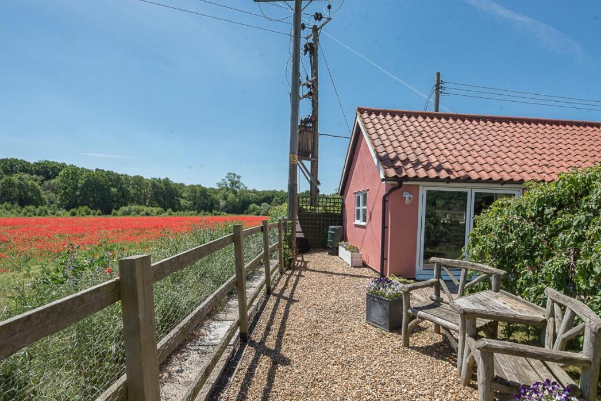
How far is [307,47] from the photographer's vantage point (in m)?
14.0

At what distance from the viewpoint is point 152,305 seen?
5.55 feet

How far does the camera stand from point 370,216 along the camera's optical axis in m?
8.33

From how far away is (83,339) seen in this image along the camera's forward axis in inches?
95.6

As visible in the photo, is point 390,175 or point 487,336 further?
point 390,175

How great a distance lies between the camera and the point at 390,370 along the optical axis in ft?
10.3

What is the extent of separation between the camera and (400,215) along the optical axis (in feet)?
23.0

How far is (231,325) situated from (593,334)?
334 cm

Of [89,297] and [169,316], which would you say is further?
[169,316]

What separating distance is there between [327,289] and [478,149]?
18.4 feet

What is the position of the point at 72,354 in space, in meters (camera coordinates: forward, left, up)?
(2.30, 1.74, -1.18)

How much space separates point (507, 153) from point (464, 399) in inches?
289

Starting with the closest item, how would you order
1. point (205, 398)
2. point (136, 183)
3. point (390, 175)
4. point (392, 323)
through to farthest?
1. point (205, 398)
2. point (392, 323)
3. point (390, 175)
4. point (136, 183)

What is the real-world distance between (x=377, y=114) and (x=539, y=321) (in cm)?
788

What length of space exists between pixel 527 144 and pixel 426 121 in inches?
111

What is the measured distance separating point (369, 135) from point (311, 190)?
6520mm

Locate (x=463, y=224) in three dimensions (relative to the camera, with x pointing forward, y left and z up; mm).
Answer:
(7311, -4026, -613)

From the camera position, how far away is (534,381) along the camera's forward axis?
2.13 m

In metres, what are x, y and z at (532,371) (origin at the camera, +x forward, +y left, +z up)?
(2.35, -1.90, -1.40)

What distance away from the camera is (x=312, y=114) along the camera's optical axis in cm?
1445

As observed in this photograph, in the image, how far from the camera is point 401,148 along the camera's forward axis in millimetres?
7758

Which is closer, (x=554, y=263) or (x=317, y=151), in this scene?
(x=554, y=263)

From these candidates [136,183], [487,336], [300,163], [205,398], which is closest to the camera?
[205,398]
